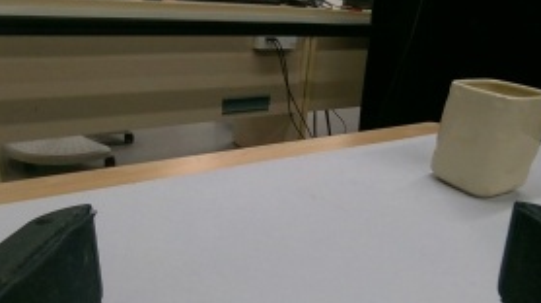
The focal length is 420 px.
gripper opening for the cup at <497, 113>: 10 cm
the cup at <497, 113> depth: 40 cm
